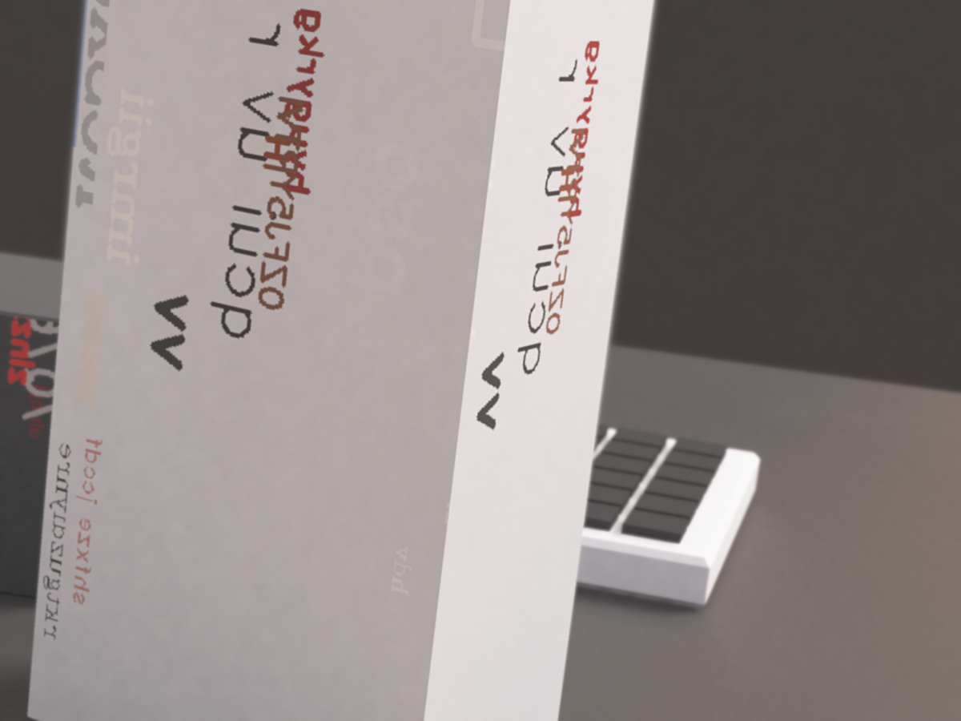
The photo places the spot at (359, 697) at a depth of 40.0 centimeters.
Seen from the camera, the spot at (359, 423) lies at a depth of 39.2 centimeters.
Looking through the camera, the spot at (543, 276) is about 40.0 centimeters away.
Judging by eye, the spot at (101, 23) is 41.0 centimeters from the camera.
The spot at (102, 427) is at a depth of 42.1 centimeters.
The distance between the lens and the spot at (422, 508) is 38.8 centimeters.
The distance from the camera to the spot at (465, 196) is 37.6 centimeters.
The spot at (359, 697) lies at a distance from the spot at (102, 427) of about 7.4 centimeters.
